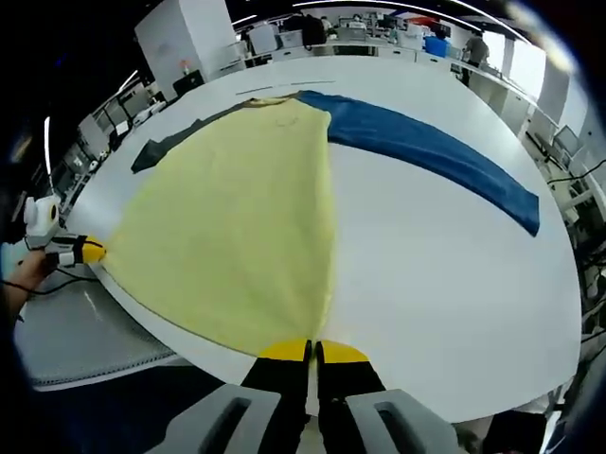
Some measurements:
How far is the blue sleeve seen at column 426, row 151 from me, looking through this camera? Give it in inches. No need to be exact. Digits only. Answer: 7
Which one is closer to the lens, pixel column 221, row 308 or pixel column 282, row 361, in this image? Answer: pixel column 282, row 361
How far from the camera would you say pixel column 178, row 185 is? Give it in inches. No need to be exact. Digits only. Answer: 9
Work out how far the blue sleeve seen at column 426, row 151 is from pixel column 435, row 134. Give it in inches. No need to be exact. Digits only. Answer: 2
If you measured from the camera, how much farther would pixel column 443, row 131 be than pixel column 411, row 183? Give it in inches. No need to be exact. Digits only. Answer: 2
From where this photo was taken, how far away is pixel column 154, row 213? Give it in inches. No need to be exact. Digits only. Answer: 8
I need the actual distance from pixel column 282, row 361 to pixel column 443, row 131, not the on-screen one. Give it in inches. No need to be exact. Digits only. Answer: 13
